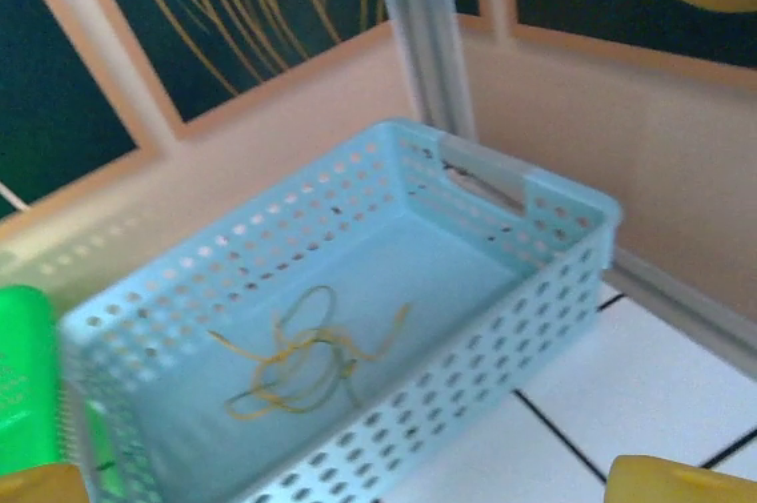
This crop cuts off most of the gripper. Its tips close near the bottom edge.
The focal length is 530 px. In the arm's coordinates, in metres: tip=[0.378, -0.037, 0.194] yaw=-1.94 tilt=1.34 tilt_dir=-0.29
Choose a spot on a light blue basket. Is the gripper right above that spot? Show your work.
Light blue basket: at (437, 413)
Spot straight below the gripper: below the picture
Gap right in the picture ≈ 0.004 m
Gap up in the picture ≈ 0.113 m
Picture right, in the arm's axes = (cos(yaw), sin(yaw)) = (cos(-1.94), sin(-1.94)) = (-0.361, -0.933)
Picture up, in the arm's axes = (-sin(yaw), cos(yaw)) = (0.933, -0.361)
Move = gap right × picture right + gap up × picture up = 0.004 × (-0.361, -0.933) + 0.113 × (0.933, -0.361) = (0.104, -0.045) m
New position = tip + move = (0.378, -0.037) + (0.104, -0.045) = (0.482, -0.082) m
Length of the move = √(0.104² + (-0.045)²) = 0.113 m
Lined up (within 0.02 m)? 0.113 ≥ 0.02, so no
